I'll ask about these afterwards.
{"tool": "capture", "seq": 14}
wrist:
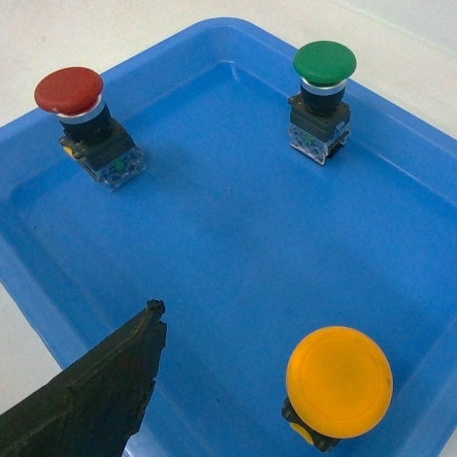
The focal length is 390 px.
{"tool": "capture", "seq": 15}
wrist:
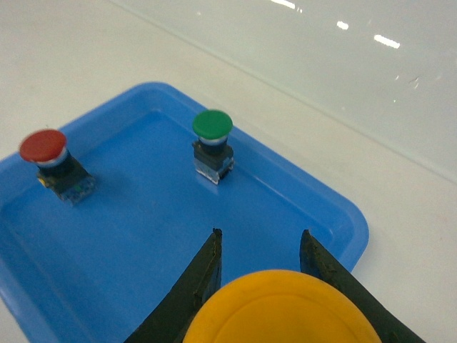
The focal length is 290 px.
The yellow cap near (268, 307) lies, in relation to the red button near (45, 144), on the right side of it in the image.
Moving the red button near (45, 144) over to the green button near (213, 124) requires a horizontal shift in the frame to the right.
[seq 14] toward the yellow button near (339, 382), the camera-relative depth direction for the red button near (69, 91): closer
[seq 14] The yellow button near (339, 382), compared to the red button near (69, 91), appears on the right side in the image.
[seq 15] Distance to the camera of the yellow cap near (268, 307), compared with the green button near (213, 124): closer.
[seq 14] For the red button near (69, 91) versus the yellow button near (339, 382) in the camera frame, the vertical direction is up.
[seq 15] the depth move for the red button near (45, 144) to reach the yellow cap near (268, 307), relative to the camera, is closer
